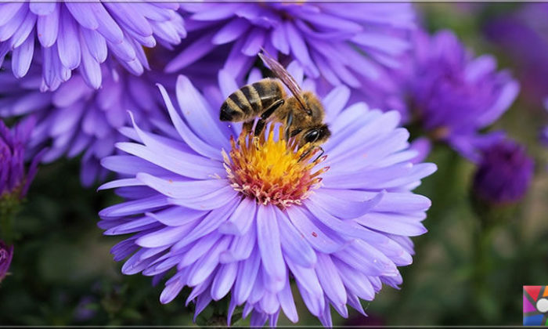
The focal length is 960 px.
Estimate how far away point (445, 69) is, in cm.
14.7
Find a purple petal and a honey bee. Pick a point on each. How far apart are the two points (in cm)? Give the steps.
Purple petal: at (169, 163), depth ≈ 10.7 cm
Honey bee: at (279, 107), depth ≈ 11.3 cm
Offset in the image plane ≈ 1.4 cm
Depth offset = 11.3 − 10.7 = 0.6 cm
Total distance = √(offset in the image plane² + depth offset²) = √(1.4² + 0.6²) = 1.5 cm
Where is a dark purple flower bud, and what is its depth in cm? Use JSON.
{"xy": [503, 173], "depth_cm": 13.6}
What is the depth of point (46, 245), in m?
0.132
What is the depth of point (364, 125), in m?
0.118
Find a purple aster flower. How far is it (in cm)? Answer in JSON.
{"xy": [265, 207], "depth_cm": 10.9}
